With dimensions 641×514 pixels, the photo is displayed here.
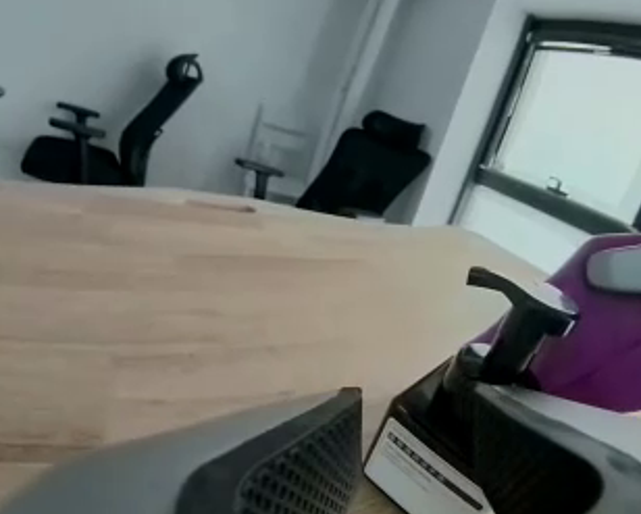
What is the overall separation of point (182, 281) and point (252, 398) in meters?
0.144

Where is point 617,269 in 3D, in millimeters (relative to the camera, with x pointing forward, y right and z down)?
(125, 162, 10)

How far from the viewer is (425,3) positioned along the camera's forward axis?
1.404 meters

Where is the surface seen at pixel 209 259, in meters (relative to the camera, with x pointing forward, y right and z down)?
(0.349, -0.121, 0.003)

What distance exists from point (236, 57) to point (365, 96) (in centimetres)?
81.2

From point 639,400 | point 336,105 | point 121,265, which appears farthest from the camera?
point 336,105

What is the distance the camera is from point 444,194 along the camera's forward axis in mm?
1454

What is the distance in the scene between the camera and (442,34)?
1303 millimetres

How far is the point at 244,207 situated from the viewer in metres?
0.525

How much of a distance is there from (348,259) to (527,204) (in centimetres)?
120.3

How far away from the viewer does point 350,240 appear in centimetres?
50.8

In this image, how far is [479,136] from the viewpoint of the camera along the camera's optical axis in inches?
53.48

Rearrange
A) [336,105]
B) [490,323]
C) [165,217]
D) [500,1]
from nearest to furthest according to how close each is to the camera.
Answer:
[490,323], [165,217], [500,1], [336,105]

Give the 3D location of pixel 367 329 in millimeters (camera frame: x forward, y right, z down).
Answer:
(296, 43, 70)

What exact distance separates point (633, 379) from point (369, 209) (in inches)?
51.02

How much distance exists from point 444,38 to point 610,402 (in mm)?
1724

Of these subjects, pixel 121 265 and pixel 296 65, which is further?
pixel 296 65

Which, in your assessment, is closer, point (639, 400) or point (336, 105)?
point (639, 400)

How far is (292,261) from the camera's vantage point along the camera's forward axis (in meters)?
0.390

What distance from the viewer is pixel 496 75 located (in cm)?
121.0

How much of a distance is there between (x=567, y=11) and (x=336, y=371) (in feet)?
5.670

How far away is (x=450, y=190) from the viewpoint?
1.453 metres

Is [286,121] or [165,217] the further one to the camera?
[286,121]
